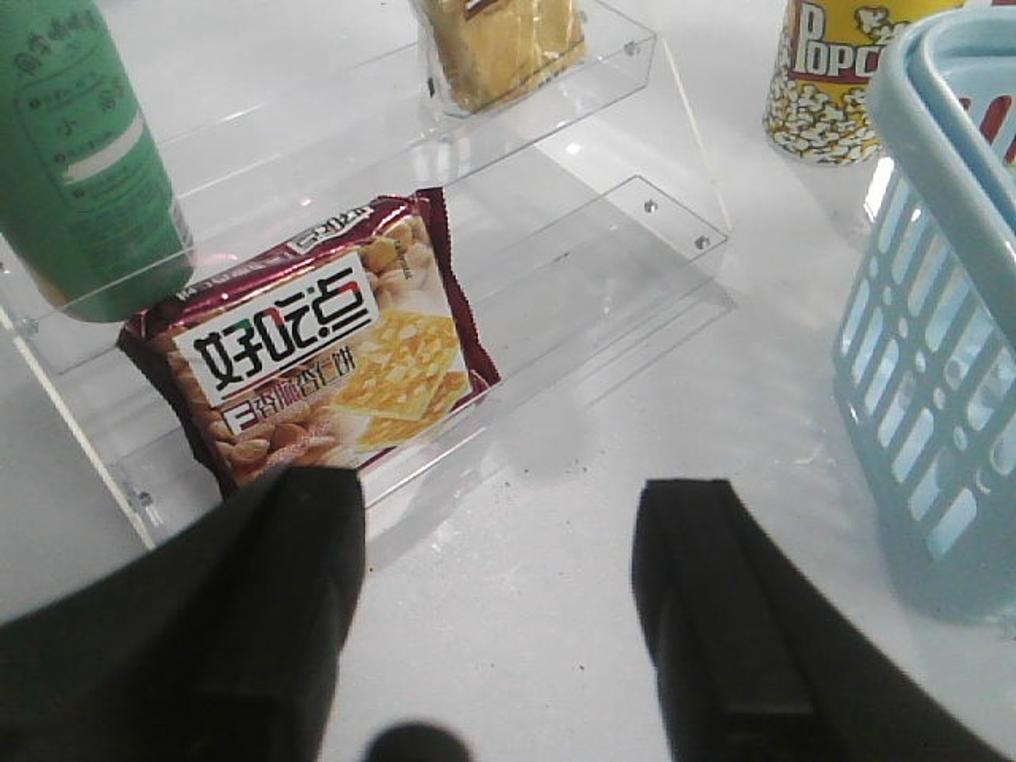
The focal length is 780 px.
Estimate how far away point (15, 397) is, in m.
0.42
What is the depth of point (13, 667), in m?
0.07
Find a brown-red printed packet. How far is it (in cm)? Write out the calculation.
Pixel: (319, 353)
Edges: (181, 422), (459, 287)
Apparent size = sqrt((459 - 181)^2 + (422 - 287)^2) = 309 px
Actual size ≈ 13.3 cm
Depth = focal length * actual size / apparent size = 780 * 13.3 / 309 = 33.6 cm
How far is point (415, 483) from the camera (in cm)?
38.9
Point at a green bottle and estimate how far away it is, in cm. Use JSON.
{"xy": [89, 215], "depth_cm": 28.7}
